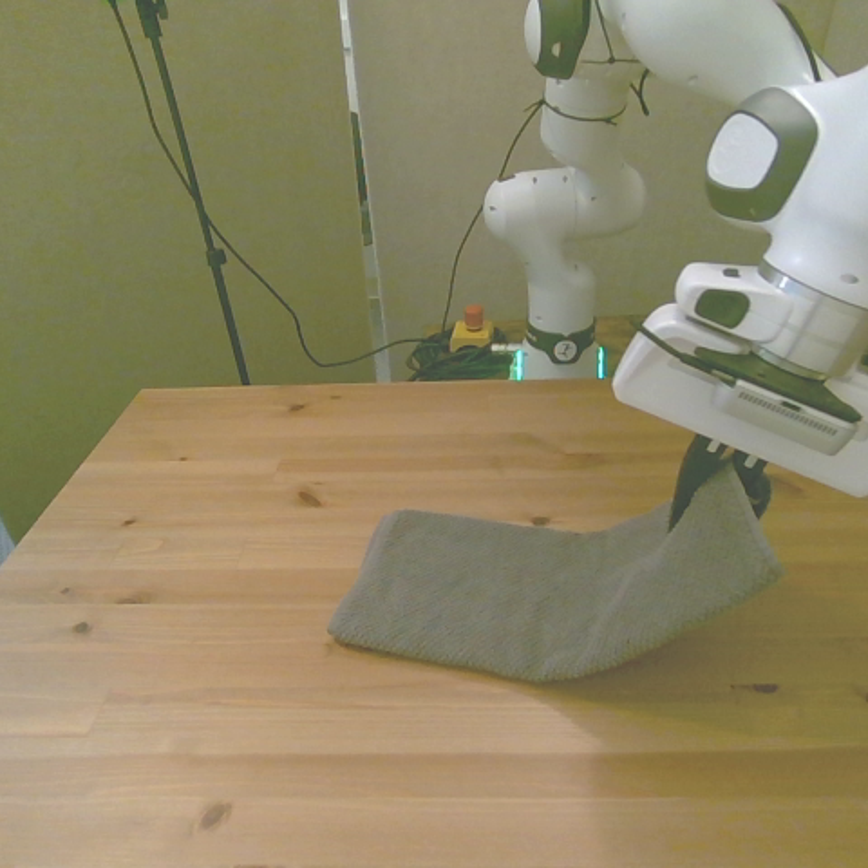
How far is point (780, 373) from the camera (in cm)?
46.7
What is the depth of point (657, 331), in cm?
48.6
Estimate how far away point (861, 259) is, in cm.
41.9
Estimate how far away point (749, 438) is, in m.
0.50
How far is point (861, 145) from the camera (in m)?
0.40
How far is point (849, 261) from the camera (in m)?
0.42
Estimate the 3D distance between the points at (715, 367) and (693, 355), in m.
0.02
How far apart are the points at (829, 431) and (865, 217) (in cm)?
14.7
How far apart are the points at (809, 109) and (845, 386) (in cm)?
17.7
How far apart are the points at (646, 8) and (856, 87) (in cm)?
26.6
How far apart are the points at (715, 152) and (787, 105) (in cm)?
5.8
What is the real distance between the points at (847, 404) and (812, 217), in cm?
12.8
